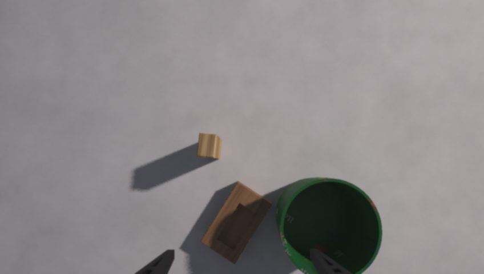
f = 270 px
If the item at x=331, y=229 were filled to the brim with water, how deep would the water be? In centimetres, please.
5.4 cm
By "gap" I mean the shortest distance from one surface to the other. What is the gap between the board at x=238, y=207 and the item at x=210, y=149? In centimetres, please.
2.9 cm
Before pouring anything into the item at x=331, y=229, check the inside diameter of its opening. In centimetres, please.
7.5 cm
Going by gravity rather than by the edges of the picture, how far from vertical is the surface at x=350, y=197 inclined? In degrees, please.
3°
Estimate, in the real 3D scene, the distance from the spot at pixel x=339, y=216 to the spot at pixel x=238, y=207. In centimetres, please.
9.9 cm
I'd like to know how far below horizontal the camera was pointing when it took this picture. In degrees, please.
85°
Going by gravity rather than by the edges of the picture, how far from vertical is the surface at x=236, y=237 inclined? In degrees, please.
89°
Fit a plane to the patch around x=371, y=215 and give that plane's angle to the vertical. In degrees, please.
1°
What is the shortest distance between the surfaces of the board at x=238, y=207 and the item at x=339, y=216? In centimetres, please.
0.6 cm
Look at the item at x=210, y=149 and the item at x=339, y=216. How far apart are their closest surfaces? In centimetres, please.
6.9 cm
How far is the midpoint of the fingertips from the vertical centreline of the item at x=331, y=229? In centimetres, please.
6.9 cm
